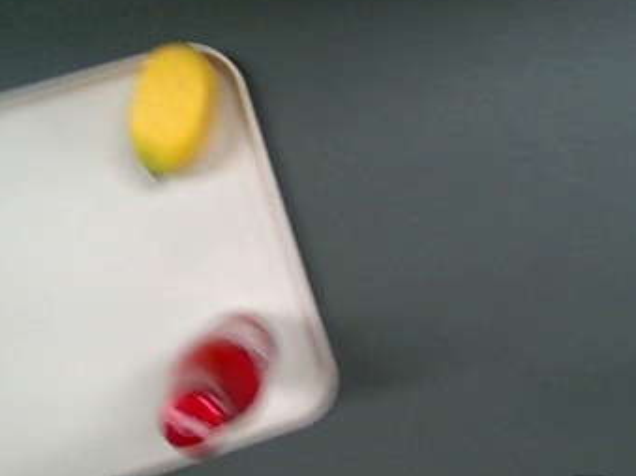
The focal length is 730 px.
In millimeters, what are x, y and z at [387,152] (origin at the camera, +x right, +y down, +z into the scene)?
(49, -59, 500)

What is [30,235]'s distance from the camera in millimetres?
504

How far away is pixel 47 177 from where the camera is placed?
0.503 meters

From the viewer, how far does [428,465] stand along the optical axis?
0.512 meters

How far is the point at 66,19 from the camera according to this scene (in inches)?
19.40

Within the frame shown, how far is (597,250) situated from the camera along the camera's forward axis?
1.646 ft

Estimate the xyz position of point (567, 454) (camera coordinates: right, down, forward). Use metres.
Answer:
(0.183, 0.159, 0.512)

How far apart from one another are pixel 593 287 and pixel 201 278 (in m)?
0.279

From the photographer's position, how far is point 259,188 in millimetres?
503

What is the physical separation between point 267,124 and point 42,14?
0.531ft

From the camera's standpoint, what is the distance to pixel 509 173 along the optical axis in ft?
1.639

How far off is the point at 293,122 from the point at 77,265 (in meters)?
0.174

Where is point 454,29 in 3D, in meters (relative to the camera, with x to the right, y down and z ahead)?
(0.096, -0.146, 0.498)

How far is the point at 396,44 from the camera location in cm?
49.8

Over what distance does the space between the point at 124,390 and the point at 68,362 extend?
1.65 inches

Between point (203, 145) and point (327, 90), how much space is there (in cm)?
9.6

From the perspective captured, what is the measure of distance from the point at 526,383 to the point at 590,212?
0.431 feet

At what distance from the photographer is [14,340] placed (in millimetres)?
508
